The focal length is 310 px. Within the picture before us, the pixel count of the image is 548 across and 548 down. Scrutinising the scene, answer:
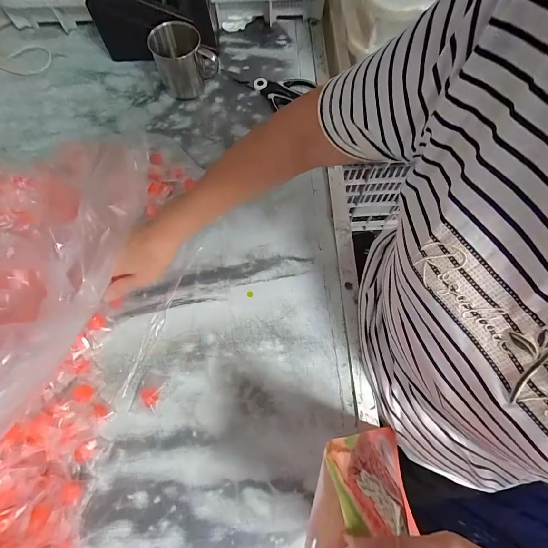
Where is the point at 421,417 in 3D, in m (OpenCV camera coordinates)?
(0.165, 0.161, 0.345)

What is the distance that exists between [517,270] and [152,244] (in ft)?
1.16

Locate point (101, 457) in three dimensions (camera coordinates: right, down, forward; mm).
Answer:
(-200, 213, 357)

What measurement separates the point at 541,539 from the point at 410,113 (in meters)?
0.89

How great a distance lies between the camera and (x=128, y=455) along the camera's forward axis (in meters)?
0.36

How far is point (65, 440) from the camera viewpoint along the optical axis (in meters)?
0.34

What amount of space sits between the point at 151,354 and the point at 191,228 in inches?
6.83

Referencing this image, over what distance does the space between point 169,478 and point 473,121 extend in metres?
0.45

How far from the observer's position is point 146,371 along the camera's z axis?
393mm

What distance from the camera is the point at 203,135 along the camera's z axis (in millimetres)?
525

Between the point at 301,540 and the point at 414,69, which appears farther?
the point at 301,540

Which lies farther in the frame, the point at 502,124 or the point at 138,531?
the point at 138,531

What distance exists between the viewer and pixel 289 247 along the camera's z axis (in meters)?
0.45

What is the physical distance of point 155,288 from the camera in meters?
0.43

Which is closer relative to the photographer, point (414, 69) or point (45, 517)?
point (414, 69)

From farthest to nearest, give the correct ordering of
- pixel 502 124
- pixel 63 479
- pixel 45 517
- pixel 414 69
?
pixel 63 479
pixel 45 517
pixel 414 69
pixel 502 124

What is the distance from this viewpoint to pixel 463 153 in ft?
0.72

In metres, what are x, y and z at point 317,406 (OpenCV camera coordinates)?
(0.054, 0.164, 0.380)

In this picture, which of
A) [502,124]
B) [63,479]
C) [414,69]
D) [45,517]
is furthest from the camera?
[63,479]

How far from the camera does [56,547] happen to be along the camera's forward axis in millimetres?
310

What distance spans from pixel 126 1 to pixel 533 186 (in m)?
0.65

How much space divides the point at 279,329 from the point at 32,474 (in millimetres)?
314

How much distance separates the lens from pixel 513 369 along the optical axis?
21.4cm
